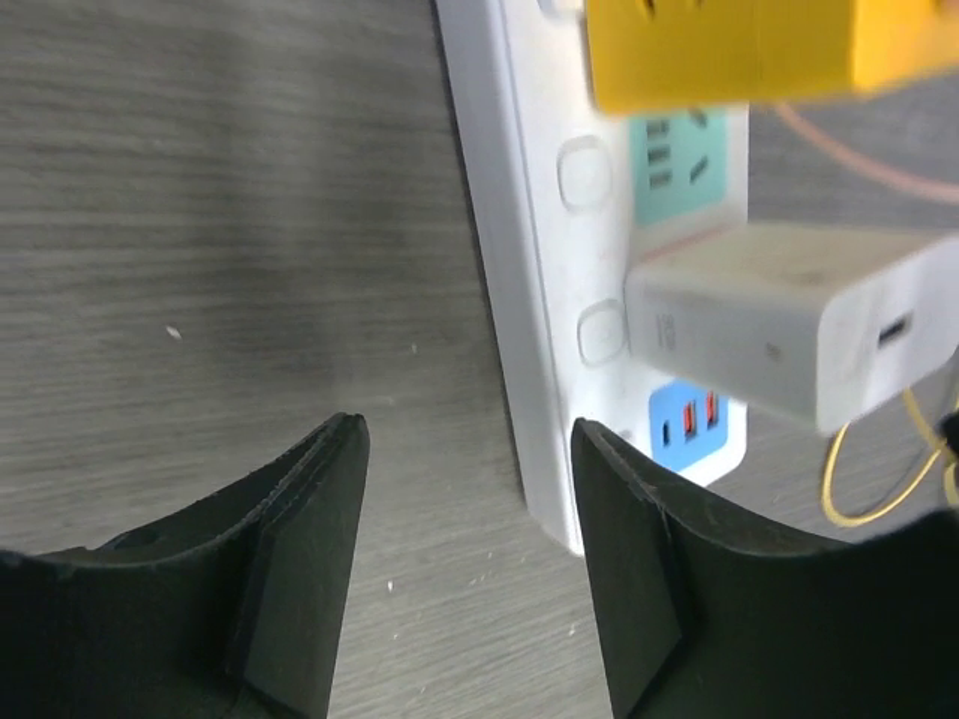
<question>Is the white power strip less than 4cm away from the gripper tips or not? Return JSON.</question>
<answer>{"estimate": false}</answer>
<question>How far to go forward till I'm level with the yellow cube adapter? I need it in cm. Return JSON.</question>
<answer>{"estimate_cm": 3.8}</answer>
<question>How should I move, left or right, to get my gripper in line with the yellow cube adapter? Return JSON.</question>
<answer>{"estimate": "right"}</answer>
